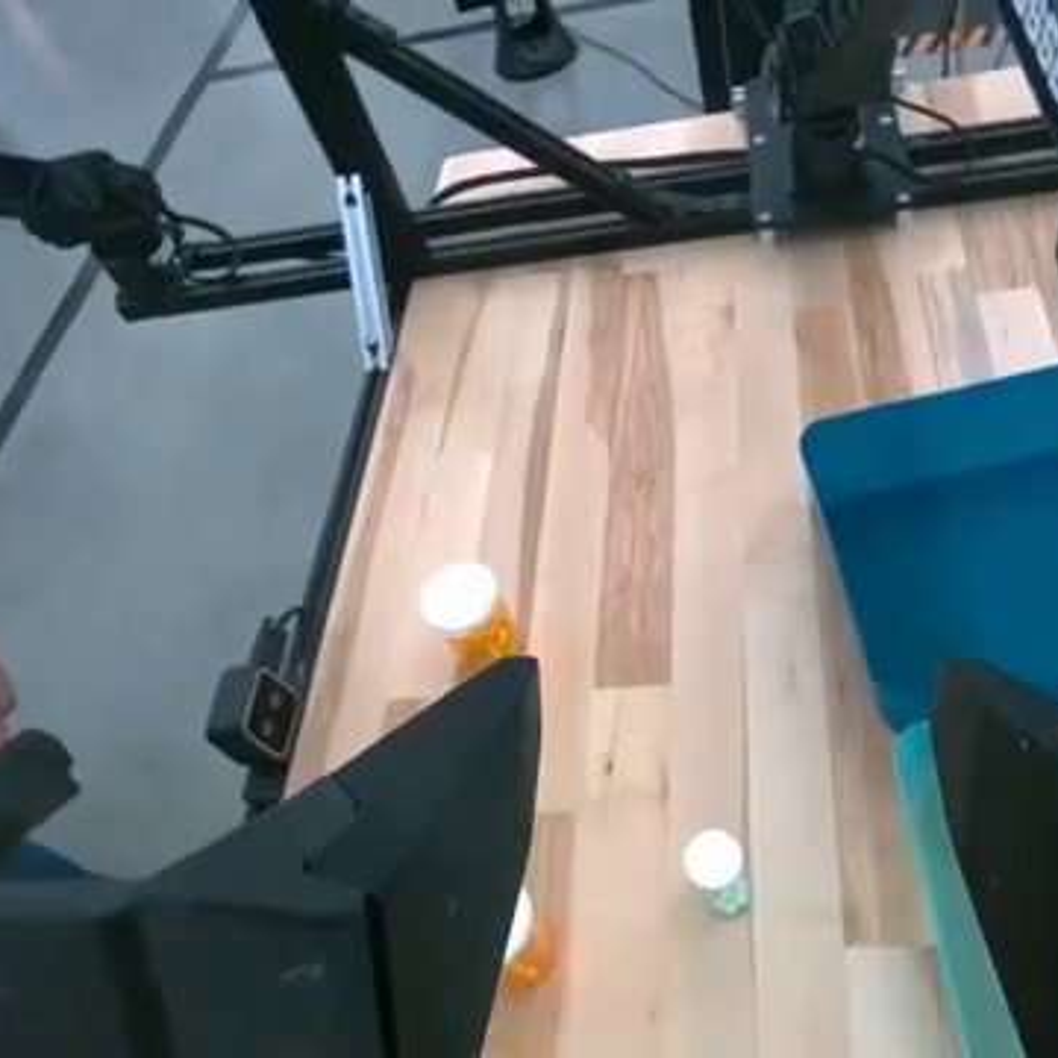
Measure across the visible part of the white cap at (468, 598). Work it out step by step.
Physical size ≈ 4.5 cm
Opposite edges: (421, 598), (498, 598)
Apparent size = 498 - 421 = 77 px
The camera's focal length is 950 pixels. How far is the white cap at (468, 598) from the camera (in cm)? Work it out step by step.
Depth = focal length * physical size / apparent size = 950 * 4.5 / 77 = 55.5 cm
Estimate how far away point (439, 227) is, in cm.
86.6
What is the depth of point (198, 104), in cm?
312.6
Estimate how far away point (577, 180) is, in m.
0.771
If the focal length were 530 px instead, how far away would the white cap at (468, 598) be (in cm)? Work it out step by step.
Depth = focal length * physical size / apparent size = 530 * 4.5 / 77 = 31.0 cm
